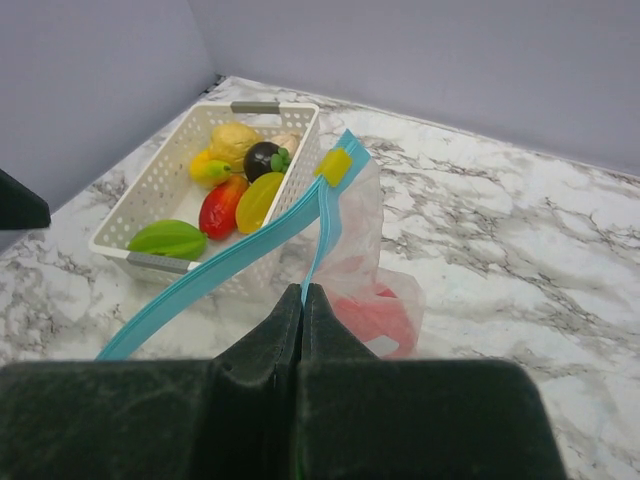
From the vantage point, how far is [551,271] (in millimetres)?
434

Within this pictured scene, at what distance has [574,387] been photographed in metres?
0.359

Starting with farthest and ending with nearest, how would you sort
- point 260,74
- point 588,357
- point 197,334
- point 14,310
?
point 260,74
point 14,310
point 197,334
point 588,357

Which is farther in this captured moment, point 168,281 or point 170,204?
point 170,204

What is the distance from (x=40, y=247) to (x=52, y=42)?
0.313m

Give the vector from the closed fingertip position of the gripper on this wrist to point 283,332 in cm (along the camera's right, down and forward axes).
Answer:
(-0.4, 0.3, -5.1)

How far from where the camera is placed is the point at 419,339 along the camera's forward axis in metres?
0.410

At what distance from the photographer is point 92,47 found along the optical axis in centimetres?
63.9

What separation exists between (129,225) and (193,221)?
8.7 centimetres

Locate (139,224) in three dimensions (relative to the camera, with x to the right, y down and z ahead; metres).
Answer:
(-0.245, -0.024, 0.523)

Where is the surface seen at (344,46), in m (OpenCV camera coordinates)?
(0.035, -0.314, 0.627)

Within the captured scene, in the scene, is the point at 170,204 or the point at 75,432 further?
the point at 170,204

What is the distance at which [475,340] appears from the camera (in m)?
0.400

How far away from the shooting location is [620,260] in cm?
43.0

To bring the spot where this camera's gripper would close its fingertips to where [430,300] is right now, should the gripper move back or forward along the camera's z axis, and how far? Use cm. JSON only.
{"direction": "forward", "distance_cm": 28.6}

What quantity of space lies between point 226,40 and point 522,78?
21.78 inches

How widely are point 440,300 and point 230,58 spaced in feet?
2.156

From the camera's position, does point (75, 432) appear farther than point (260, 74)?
No

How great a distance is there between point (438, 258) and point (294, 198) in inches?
7.65

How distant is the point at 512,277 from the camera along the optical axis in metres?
0.437

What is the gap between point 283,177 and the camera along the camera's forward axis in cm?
51.7

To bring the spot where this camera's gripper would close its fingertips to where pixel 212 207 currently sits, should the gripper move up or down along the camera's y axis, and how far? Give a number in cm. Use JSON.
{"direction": "up", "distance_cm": 6.4}

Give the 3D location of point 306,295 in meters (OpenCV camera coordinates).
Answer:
(-0.005, 0.018, 0.132)

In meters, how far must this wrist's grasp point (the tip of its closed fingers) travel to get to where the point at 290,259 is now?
0.353

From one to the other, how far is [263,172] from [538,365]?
1.289 feet

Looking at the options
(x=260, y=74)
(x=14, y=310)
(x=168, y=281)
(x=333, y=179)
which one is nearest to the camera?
(x=333, y=179)

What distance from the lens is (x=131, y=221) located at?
1.672ft
